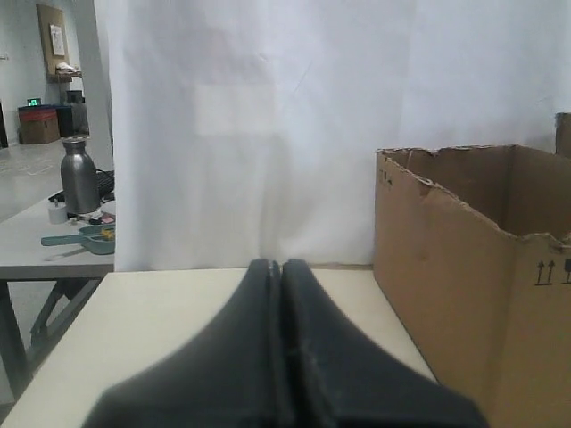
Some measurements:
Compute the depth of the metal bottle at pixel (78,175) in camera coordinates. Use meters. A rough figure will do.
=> 1.10m
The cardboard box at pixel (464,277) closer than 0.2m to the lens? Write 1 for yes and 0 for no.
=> 0
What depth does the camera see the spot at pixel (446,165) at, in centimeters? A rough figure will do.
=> 67cm
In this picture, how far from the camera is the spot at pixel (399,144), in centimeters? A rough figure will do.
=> 70cm
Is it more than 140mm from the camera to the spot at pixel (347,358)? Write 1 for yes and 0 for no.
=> 0
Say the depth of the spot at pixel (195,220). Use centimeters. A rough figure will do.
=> 72cm
